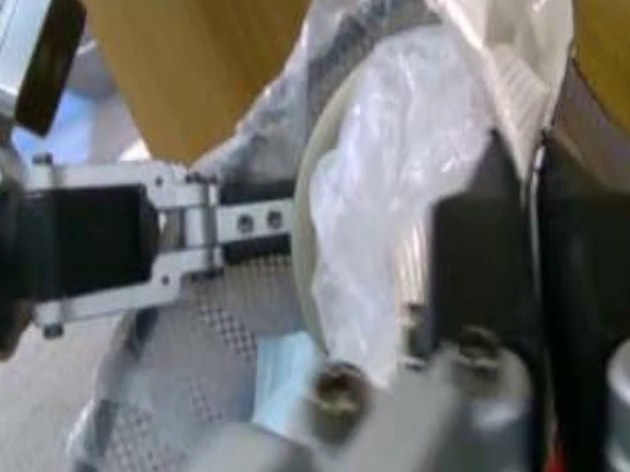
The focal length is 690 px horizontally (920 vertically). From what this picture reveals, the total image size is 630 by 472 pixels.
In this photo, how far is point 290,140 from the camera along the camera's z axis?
216 mm

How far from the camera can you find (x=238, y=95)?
637 millimetres

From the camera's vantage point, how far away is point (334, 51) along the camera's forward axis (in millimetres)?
209

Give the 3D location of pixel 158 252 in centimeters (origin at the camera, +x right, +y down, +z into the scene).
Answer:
(-4.5, 0.3, 22.2)

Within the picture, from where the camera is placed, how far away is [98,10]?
561mm

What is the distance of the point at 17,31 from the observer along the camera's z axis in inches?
8.85

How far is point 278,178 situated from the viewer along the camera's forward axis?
21.8 cm

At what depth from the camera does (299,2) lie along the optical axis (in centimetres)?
69.7

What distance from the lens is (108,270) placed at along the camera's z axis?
22.4 cm

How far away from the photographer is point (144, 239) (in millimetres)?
222

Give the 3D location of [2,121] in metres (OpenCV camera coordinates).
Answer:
(-0.093, -0.027, 0.232)
